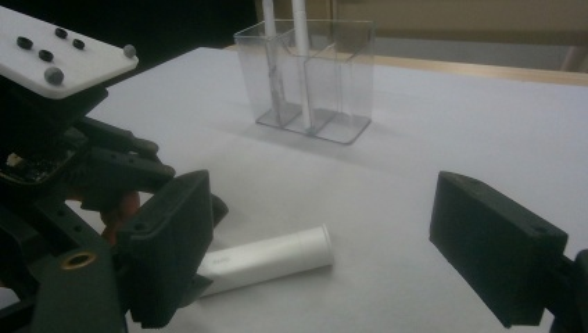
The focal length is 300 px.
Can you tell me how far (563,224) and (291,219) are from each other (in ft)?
0.60

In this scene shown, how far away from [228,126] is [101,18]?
0.96 meters

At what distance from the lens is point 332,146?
30.4cm

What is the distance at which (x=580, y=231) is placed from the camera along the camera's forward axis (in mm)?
192

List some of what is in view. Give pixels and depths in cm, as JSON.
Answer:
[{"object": "tube", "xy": [271, 257], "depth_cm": 18.1}]

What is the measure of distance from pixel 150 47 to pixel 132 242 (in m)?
1.29

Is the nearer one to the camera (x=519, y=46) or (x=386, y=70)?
(x=386, y=70)

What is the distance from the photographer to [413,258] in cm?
19.3

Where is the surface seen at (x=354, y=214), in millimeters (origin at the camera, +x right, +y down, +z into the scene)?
(46, 36, 229)

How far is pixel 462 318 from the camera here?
0.16 metres

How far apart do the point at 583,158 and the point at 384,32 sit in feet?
5.38

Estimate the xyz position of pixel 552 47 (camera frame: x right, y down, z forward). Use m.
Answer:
(1.180, -0.542, 1.365)

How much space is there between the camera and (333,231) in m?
0.22

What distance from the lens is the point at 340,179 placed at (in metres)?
0.26

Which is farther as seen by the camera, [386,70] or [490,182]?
[386,70]

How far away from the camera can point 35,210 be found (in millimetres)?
129

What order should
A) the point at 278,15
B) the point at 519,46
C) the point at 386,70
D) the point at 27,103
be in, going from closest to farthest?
the point at 27,103 < the point at 386,70 < the point at 519,46 < the point at 278,15

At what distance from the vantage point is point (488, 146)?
272 mm
